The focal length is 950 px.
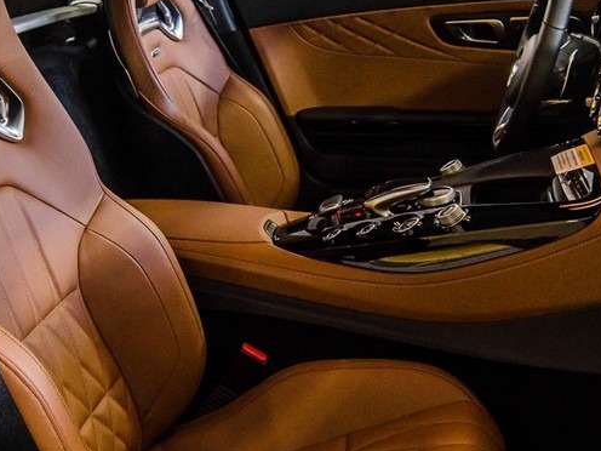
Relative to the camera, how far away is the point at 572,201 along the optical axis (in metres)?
1.44

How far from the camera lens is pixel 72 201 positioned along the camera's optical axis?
1390 millimetres

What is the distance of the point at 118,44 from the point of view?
6.71ft

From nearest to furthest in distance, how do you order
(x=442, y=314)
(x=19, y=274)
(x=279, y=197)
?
(x=19, y=274), (x=442, y=314), (x=279, y=197)

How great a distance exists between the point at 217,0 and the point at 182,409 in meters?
1.51

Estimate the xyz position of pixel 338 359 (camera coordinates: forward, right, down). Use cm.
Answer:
(156, 6, 22)

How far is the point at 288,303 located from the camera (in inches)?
62.6

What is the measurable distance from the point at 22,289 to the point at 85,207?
0.19 meters

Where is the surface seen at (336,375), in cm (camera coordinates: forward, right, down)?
(151, 6, 24)

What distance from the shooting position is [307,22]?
275 cm

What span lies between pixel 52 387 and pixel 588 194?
2.65ft

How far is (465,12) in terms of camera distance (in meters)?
2.66

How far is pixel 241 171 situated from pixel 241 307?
911mm

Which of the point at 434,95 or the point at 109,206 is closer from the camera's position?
the point at 109,206

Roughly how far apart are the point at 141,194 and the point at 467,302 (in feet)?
3.26

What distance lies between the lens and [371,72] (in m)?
2.73

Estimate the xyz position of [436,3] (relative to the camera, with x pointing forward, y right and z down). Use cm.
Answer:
(267, 37, -61)

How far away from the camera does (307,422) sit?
1487 millimetres

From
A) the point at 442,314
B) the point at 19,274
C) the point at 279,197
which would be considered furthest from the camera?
the point at 279,197

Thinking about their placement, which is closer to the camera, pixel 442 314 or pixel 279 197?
pixel 442 314

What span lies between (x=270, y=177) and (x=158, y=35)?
501mm

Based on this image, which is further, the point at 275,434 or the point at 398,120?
the point at 398,120

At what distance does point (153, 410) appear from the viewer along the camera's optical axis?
1.46 metres
